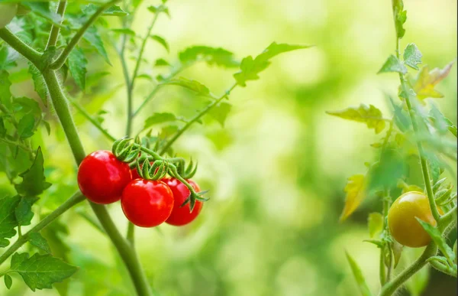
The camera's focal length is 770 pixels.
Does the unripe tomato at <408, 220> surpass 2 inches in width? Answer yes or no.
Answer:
no
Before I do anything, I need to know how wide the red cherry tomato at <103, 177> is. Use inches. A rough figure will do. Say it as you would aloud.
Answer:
one inch
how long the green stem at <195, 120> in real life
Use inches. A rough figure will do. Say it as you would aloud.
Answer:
two inches
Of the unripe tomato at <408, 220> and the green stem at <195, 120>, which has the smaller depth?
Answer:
the unripe tomato
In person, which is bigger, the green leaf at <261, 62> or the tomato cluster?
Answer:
the tomato cluster
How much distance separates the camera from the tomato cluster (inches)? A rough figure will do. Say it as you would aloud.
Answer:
fifteen inches
